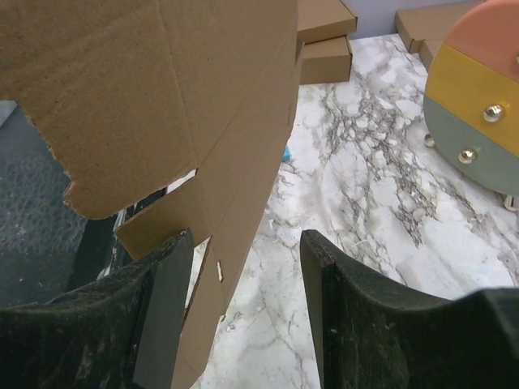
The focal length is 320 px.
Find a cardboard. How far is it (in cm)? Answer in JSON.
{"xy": [325, 19], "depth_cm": 64.2}
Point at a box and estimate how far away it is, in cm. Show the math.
Position in the image: (327, 58)
Opposite edges: (324, 40), (327, 82)
Size in the image = √((327 − 324)² + (82 − 40)²) = 42 px
Actual size ≈ 8.4 cm
Distance from the camera = focal length × actual size / size in the image = 320 × 8.4 / 42 = 64.0 cm
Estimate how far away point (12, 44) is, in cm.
7.2
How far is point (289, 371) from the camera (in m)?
0.371
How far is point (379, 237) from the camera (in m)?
0.456
